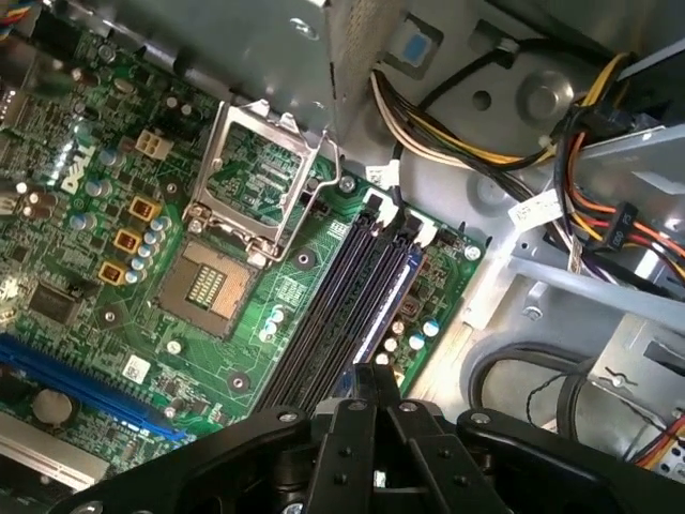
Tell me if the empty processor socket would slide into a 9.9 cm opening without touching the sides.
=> yes
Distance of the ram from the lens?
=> 20.4 cm
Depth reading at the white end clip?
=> 19.6 cm
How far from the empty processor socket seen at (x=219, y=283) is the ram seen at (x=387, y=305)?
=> 8.6 cm
